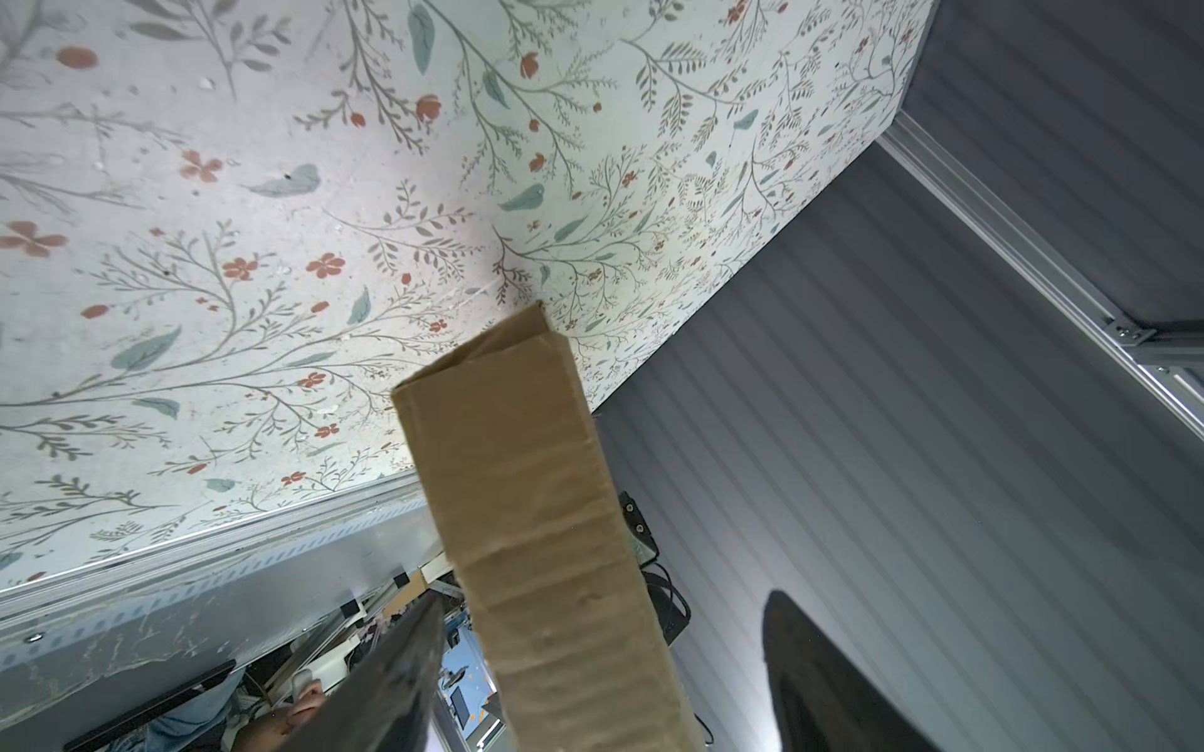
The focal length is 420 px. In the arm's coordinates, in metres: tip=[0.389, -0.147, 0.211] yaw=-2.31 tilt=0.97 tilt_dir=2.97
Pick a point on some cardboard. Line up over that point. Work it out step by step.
Cardboard: at (495, 413)
Going straight down, the gripper lands at: (244, 78)
Offset right in the image ≈ 0.006 m
Offset up in the image ≈ -0.011 m
Image right, in the arm's axes = (cos(yaw), sin(yaw)) = (cos(-2.31), sin(-2.31)) = (-0.674, -0.739)
Image up, in the arm's axes = (-sin(yaw), cos(yaw)) = (0.739, -0.674)
Move = offset right × image right + offset up × image up = 0.006 × (-0.674, -0.739) + (-0.011) × (0.739, -0.674) = (-0.012, 0.003) m
New position = tip + move = (0.389, -0.147) + (-0.012, 0.003) = (0.377, -0.144) m
Distance to move = √((-0.012)² + 0.003²) = 0.012 m
Lined up before moving (within 0.02 m)? 0.012 < 0.02, so yes
